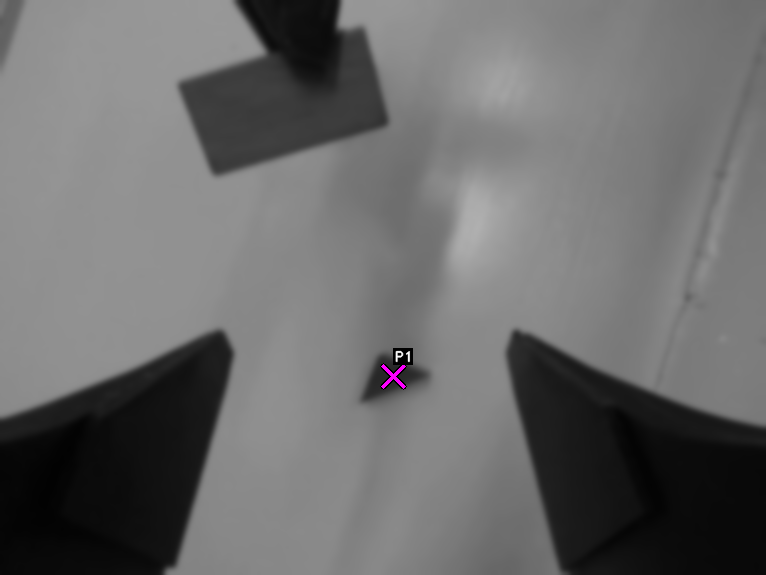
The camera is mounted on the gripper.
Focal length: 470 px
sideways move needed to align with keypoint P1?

right by 12mm

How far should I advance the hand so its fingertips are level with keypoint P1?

100mm

